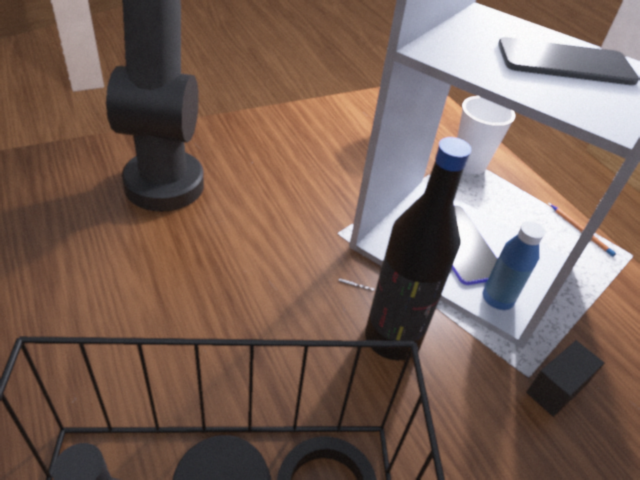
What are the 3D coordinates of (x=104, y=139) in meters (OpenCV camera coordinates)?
(-0.374, -0.174, 0.969)

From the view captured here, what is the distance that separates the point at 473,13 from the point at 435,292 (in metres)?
0.37

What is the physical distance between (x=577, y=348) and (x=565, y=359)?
0.03 m

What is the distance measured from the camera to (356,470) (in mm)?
587

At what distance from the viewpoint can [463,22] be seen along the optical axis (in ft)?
2.26

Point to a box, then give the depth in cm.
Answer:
(564, 377), 65.1 cm

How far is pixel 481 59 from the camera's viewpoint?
621 mm

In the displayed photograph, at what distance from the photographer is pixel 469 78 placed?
58.7cm

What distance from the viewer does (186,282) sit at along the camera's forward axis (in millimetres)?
761

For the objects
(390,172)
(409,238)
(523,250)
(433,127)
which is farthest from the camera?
(433,127)

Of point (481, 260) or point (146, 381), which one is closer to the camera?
point (146, 381)

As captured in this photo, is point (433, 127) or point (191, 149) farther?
point (191, 149)

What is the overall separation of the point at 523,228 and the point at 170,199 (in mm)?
500

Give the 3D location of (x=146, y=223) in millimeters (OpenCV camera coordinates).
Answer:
(-259, -25, 834)

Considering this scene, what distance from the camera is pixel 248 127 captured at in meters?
1.04

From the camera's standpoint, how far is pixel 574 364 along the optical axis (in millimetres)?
665

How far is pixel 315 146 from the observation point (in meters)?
1.02

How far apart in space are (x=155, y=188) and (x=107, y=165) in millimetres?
139
